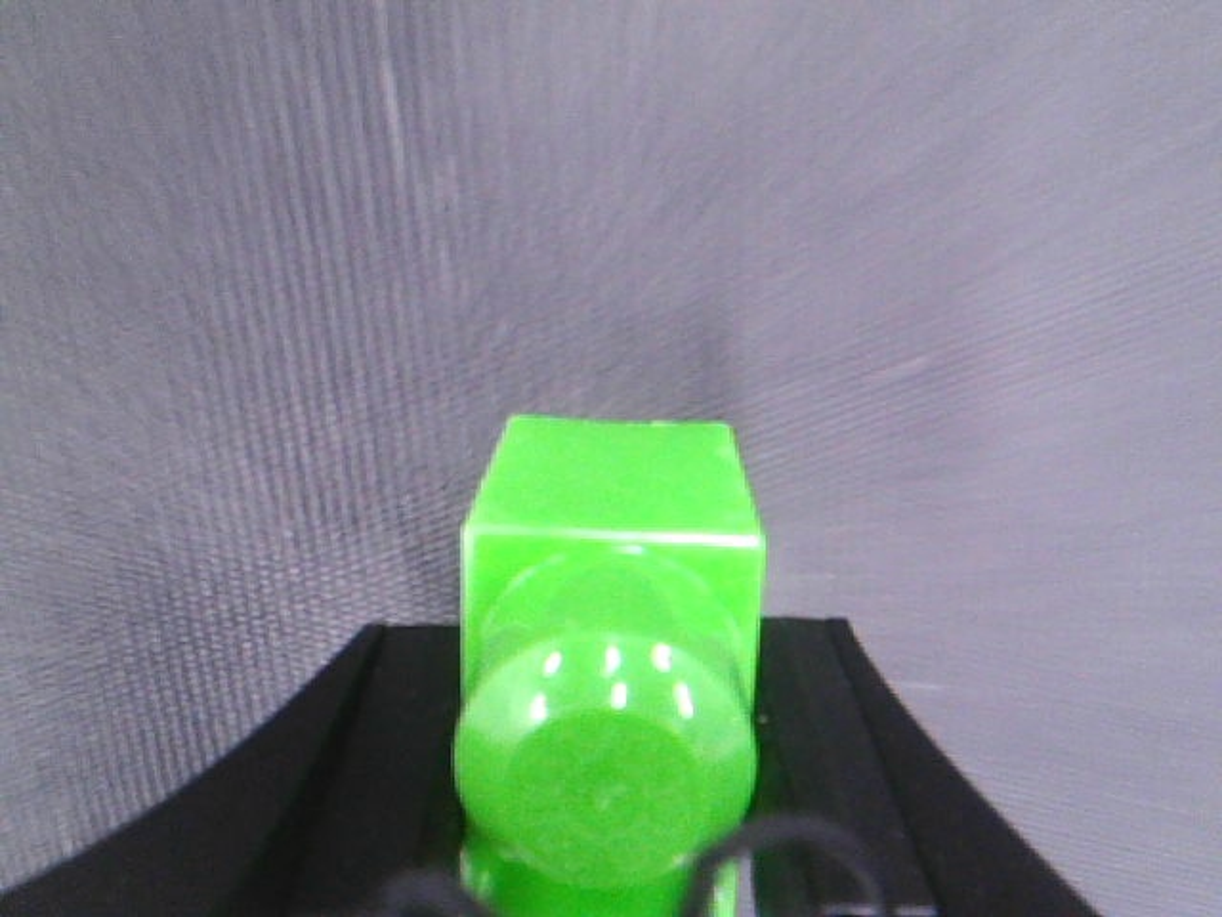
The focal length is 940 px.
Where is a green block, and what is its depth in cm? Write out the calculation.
Pixel: (613, 539)
Opposite edges: (462, 664), (752, 674)
Size in the image = sqrt((752 - 462)**2 + (674 - 664)**2) = 290 px
Actual size ~ 2.7 cm
Distance = focal length * actual size / size in the image = 940 * 2.7 / 290 = 8.8 cm
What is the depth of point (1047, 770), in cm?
16.7
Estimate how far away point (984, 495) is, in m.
0.150
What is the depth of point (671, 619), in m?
0.085
